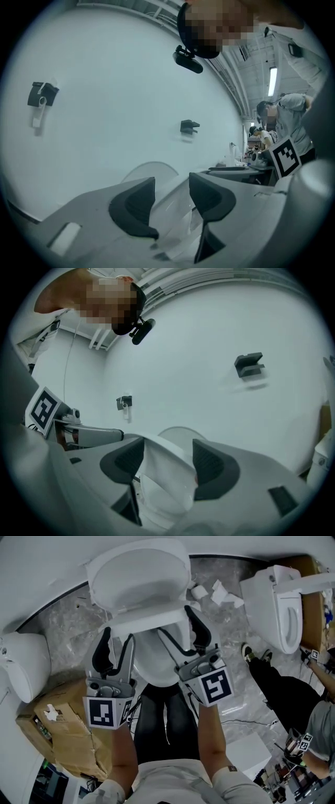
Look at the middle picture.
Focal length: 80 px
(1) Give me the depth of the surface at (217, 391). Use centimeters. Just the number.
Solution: 43.5
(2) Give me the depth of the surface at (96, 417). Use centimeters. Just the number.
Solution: 124.9
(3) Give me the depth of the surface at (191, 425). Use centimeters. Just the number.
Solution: 49.6
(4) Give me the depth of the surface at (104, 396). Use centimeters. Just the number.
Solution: 129.5
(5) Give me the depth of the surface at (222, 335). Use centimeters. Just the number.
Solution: 42.1
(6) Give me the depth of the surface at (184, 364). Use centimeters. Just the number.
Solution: 55.7
